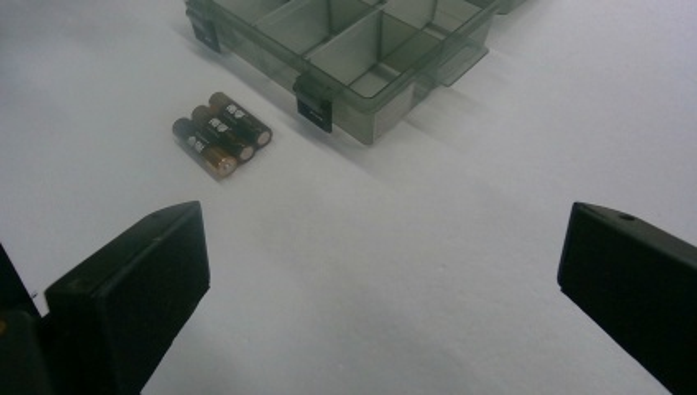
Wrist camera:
How far is the box at (x=362, y=50) from me, looking through this camera (cm)? Return JSON. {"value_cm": 23.2}
What depth would a depth sensor at the camera report for the batteries at (x=222, y=134) (cm)? Return JSON. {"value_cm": 21.6}
How far is pixel (x=359, y=303) from me, looking through this camera (cm)? Return JSON. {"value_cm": 17.5}
Checking: how far is pixel (x=165, y=145) from my camera right now (cm)? Return JSON. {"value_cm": 23.1}
Range to pixel (x=234, y=94) (cm)? Return JSON. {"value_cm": 25.1}
What's the distance from my viewpoint to pixel (x=122, y=247) (cm)? Return JSON. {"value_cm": 6.8}
Let me know the depth of pixel (x=273, y=51). Use cm. Return JSON. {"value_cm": 21.5}
